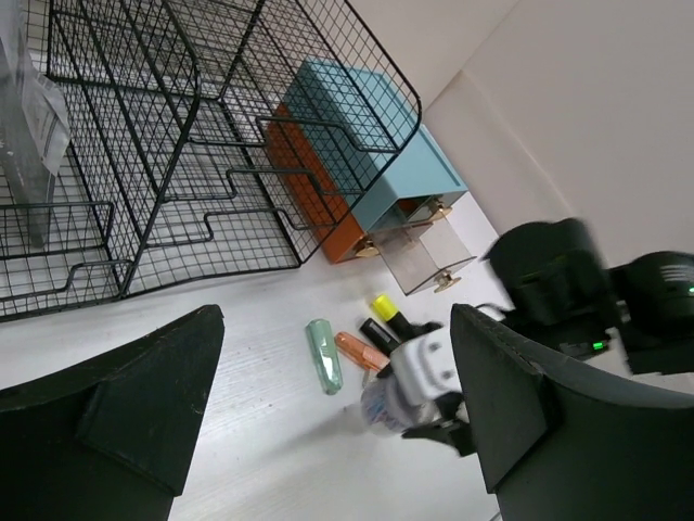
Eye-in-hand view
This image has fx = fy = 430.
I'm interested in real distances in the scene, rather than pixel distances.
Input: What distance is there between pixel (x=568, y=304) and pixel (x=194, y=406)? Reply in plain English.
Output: ~0.261 m
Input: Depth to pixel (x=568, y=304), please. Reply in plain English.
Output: 0.294 m.
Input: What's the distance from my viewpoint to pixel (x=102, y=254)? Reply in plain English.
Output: It's roughly 0.411 m from the lens.
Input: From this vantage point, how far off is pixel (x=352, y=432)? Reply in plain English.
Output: About 0.457 m from the camera.
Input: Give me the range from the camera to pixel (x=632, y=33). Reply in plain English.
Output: Approximately 0.705 m.
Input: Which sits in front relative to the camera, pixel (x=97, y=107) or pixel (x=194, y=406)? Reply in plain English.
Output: Going with pixel (x=194, y=406).
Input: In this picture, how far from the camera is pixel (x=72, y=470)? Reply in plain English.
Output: The camera is 0.071 m from pixel (x=72, y=470).
